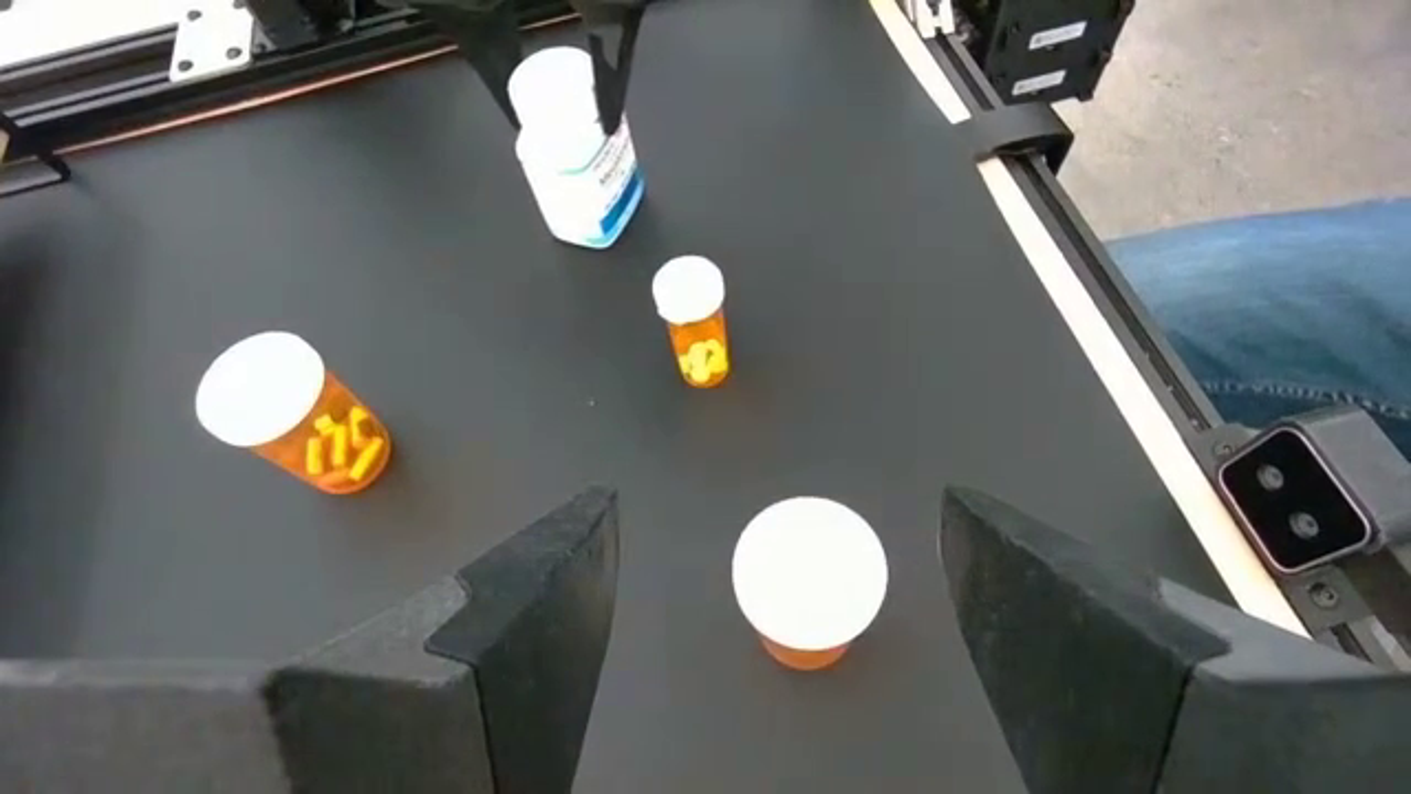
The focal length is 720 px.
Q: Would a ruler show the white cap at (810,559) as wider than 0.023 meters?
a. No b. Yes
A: b
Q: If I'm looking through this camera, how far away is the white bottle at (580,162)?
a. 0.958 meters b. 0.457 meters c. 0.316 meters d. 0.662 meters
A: c
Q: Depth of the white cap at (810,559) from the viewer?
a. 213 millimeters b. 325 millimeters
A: a
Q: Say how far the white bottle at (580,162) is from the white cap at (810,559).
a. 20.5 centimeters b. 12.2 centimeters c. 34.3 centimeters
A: a
